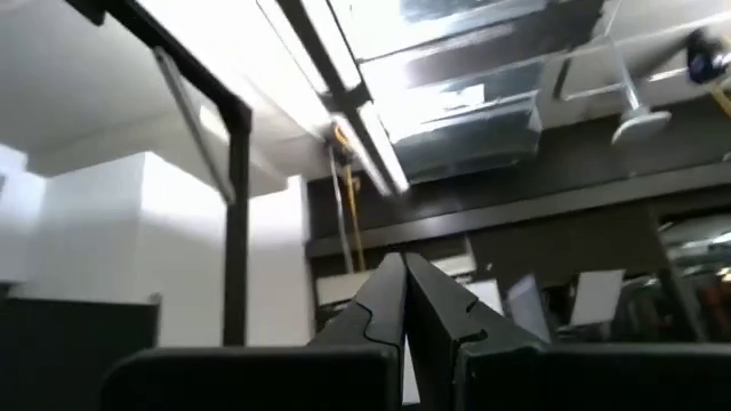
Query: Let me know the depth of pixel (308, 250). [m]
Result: Roughly 3.93 m from the viewpoint.
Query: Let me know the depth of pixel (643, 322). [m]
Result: Roughly 3.05 m from the viewpoint.
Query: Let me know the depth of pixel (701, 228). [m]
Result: Roughly 3.05 m from the viewpoint.
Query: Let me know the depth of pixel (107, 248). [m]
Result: Roughly 2.47 m from the viewpoint.
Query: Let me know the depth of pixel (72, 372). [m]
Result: Roughly 1.70 m from the viewpoint.
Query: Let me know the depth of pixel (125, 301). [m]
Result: Roughly 2.28 m from the viewpoint.
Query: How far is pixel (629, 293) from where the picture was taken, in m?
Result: Estimated at 3.12 m.
